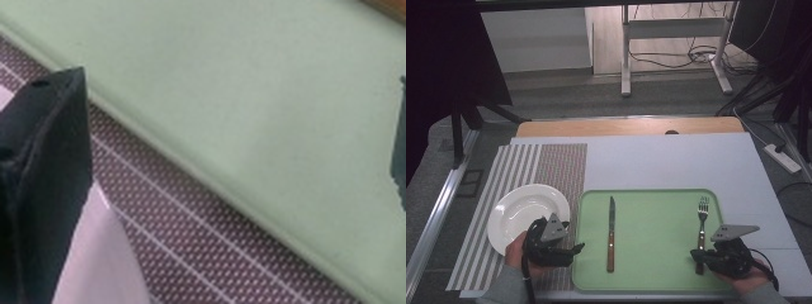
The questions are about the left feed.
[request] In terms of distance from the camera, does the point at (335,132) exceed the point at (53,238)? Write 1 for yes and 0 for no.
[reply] 1
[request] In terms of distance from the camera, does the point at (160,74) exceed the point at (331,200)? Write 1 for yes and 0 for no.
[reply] 1
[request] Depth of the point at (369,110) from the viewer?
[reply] 15.7 cm
